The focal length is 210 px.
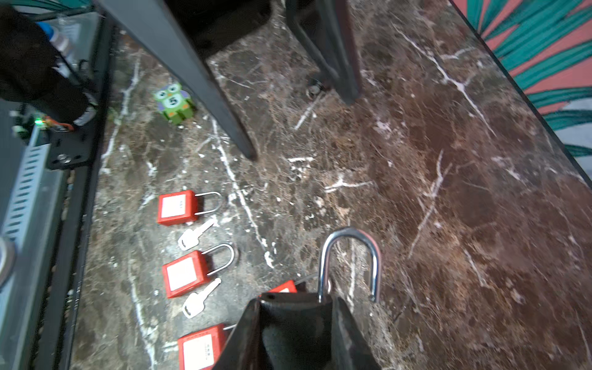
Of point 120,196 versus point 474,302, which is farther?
point 120,196

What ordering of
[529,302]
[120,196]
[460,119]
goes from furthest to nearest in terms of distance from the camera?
[460,119], [120,196], [529,302]

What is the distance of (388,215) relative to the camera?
11.41 inches

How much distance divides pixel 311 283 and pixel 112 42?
1.965ft

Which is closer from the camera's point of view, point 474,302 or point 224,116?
point 224,116

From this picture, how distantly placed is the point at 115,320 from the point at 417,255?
38.9cm

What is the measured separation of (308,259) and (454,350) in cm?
18.6

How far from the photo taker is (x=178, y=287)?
25.0 cm

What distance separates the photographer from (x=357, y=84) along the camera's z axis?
0.096 m

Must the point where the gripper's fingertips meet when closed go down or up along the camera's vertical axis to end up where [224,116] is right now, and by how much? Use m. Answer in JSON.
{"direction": "up", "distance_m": 0.079}

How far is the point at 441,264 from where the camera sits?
10.44 inches

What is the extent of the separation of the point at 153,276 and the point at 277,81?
1.145 feet

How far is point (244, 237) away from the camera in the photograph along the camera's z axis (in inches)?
11.34

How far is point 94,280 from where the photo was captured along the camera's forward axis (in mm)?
276

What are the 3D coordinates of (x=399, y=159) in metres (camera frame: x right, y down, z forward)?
(0.162, -0.044, 0.320)

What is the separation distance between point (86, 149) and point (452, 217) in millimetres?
564

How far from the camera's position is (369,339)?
0.789ft

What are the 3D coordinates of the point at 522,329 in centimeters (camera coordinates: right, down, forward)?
(26.2, 14.9, 23.8)

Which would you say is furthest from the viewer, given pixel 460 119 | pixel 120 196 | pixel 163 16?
pixel 460 119

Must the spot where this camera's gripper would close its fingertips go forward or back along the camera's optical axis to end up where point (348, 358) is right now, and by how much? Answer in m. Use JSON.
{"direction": "back", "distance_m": 0.030}

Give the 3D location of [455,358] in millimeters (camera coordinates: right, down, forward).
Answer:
(180, 175, 231)

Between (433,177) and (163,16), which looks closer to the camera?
(163,16)

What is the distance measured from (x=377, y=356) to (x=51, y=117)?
0.559 m

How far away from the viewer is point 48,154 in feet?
1.103

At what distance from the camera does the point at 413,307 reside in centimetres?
25.0

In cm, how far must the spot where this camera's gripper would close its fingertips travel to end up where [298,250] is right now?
18.6

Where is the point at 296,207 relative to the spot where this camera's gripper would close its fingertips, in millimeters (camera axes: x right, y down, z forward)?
(5, -26, 205)
